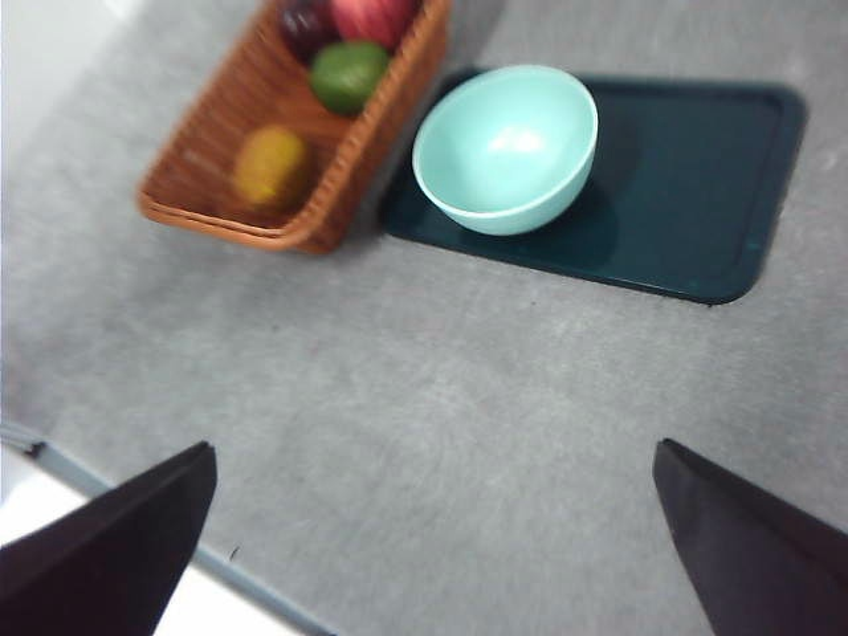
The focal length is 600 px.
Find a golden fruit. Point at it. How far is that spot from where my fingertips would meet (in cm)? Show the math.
Where the fingertips would meet: pixel (439, 459), depth ≈ 12.3 cm
Golden fruit: pixel (274, 167), depth ≈ 45.4 cm
Forward = object depth − fingertip depth = 45.4 − 12.3 = 33.1 cm
Right of the fingertips ≈ -12.2 cm
Down from the fingertips ≈ -14.3 cm
Straight-line distance = √(forward² + right² + down²) = √(33.1² + (-12.2)² + (-14.3)²) = 38.1 cm
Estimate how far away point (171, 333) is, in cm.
48.9
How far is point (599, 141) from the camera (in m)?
0.422
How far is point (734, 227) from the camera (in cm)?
35.7
